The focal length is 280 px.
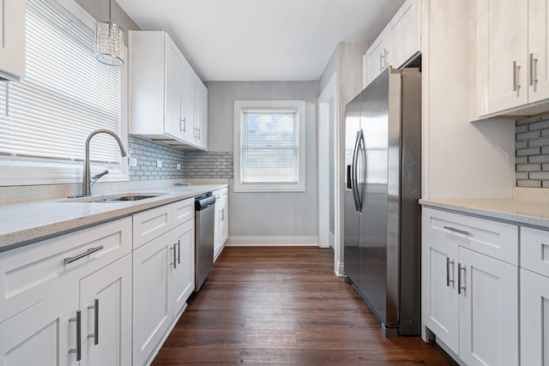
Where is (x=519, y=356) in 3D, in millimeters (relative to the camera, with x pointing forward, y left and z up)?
(1123, -981, -694)

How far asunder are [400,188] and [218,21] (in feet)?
7.24

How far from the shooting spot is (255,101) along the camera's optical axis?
4270mm

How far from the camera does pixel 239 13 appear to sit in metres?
2.49

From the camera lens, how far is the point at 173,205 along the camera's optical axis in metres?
1.88

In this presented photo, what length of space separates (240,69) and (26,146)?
277cm

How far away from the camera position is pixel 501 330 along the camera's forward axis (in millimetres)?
1211

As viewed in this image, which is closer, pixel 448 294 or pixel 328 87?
pixel 448 294

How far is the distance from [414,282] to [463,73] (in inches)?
55.0

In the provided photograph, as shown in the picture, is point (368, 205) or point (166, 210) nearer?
point (166, 210)

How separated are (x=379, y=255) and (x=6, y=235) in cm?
198

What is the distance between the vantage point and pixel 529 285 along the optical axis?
108 centimetres

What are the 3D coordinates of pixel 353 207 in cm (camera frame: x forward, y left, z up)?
(250, -71, -22)

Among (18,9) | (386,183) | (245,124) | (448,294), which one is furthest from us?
(245,124)

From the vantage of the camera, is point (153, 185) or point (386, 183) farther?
point (153, 185)

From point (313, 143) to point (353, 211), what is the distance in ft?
6.45

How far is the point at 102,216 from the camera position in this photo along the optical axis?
1031mm

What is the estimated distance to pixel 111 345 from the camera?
1129 millimetres

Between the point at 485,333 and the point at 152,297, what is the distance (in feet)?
5.50

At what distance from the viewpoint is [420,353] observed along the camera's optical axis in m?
1.70

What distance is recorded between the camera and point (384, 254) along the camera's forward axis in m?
1.93

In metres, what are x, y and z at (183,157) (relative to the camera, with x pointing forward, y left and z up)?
(4.23, 1.38, 0.39)

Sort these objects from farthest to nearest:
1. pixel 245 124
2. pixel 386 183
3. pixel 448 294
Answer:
pixel 245 124 → pixel 386 183 → pixel 448 294
